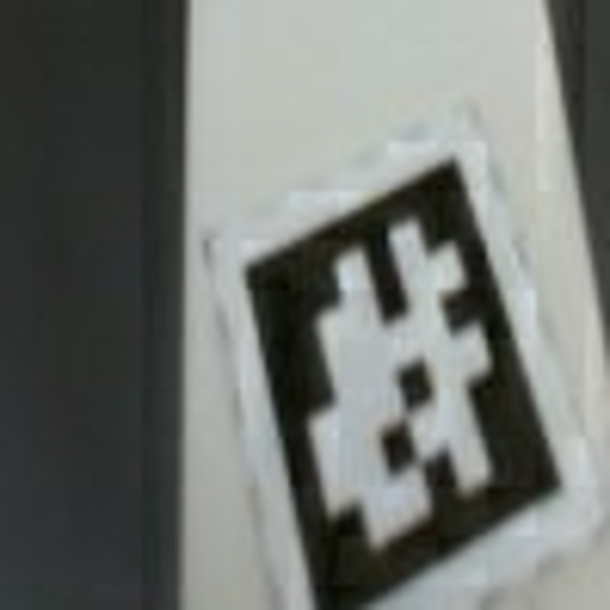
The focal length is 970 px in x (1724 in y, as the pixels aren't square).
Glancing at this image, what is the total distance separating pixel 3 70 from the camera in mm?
203

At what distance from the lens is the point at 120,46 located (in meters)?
0.205

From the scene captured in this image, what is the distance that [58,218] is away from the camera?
0.203m

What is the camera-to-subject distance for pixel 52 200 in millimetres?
203

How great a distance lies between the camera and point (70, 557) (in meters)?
0.201

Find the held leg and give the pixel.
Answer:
(378, 305)

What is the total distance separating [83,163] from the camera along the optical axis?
20.4cm

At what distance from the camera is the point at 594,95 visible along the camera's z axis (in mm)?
212

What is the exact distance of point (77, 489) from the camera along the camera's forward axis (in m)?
0.202
